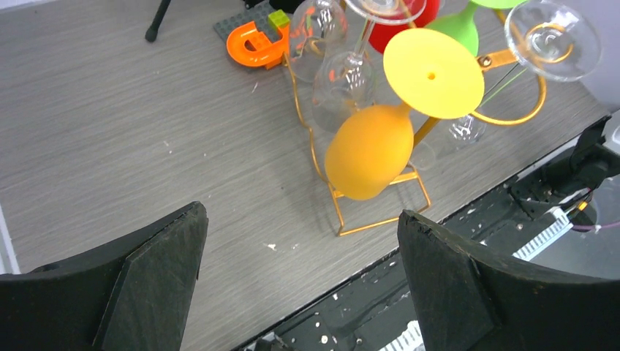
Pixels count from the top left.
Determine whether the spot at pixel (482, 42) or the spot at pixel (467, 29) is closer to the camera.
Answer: the spot at pixel (467, 29)
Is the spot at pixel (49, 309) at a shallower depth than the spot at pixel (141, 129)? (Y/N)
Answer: Y
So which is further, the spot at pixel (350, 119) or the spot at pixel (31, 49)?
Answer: the spot at pixel (31, 49)
